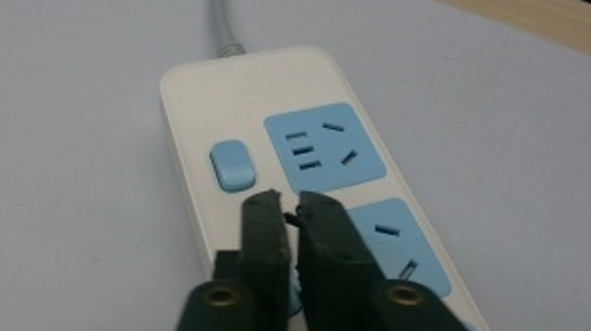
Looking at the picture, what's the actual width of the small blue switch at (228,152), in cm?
1.2
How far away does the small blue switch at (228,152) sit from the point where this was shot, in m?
0.142
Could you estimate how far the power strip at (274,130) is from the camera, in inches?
5.9
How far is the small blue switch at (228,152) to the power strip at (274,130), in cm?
2.0
